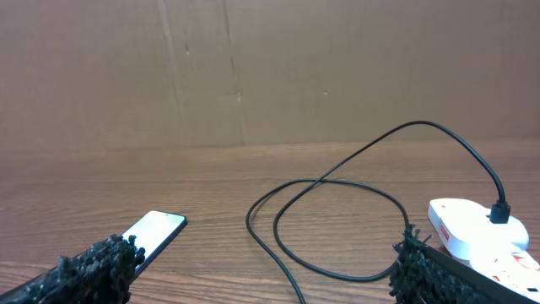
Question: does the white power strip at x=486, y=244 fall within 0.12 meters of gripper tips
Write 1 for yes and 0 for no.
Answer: 0

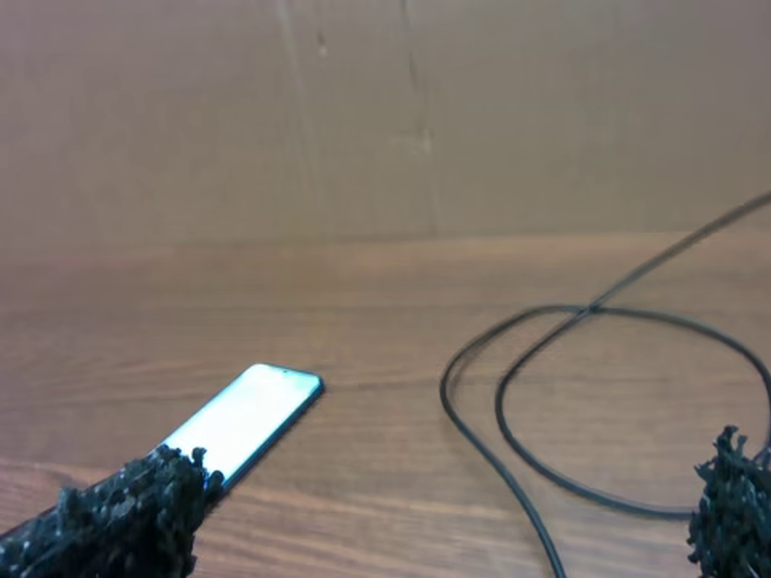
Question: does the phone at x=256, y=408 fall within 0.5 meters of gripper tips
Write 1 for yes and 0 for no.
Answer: 1

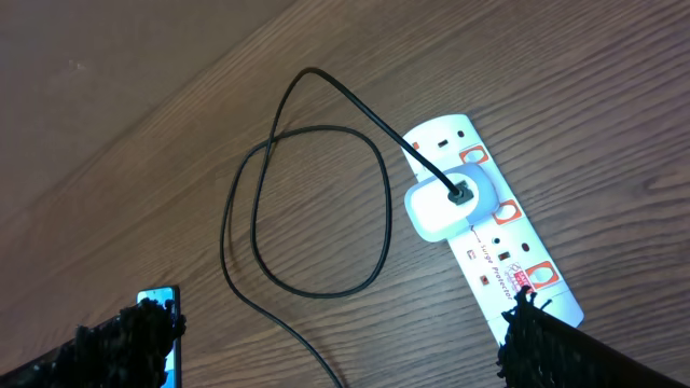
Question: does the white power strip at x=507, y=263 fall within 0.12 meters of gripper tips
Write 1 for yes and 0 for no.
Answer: 0

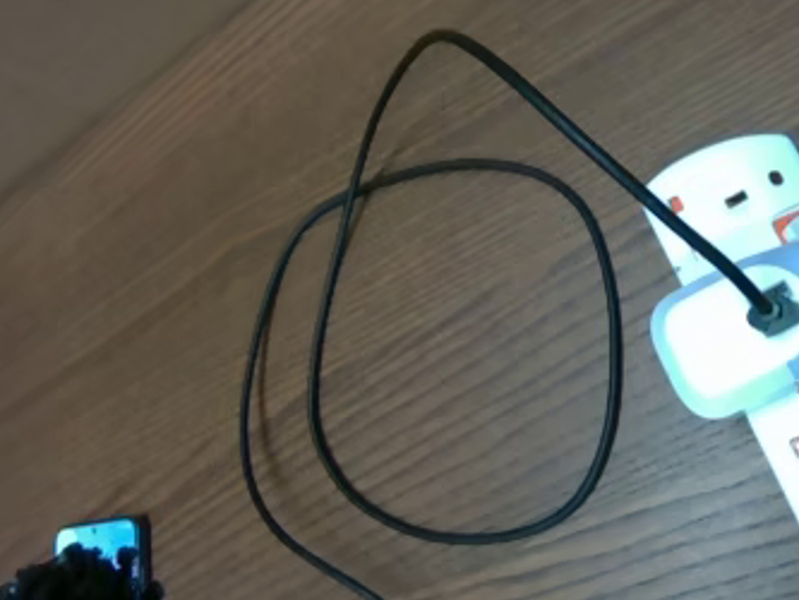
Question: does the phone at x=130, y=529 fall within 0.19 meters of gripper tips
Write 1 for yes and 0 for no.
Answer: 0

